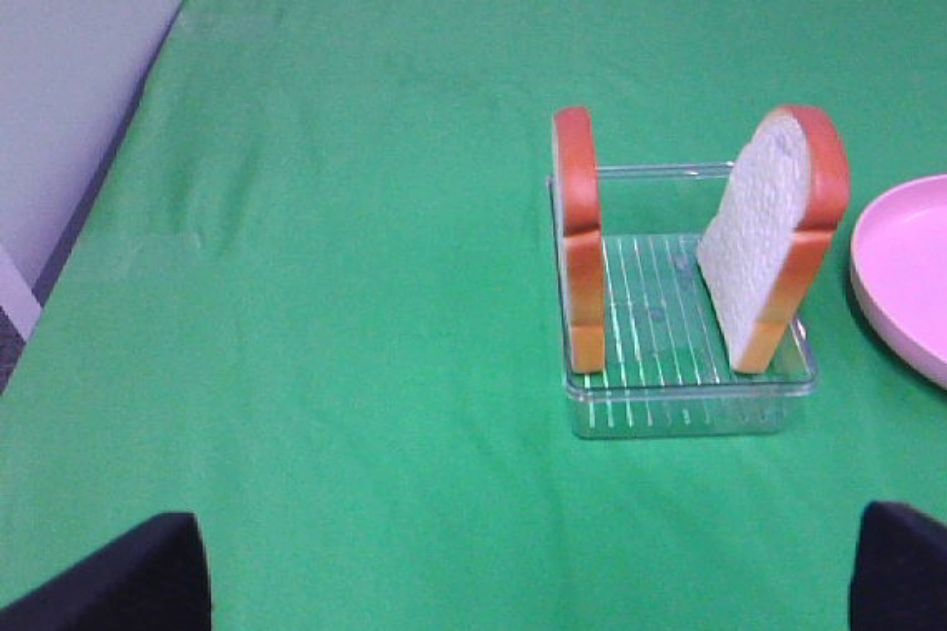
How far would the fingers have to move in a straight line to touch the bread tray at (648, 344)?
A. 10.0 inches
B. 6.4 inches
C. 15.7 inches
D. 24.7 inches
C. 15.7 inches
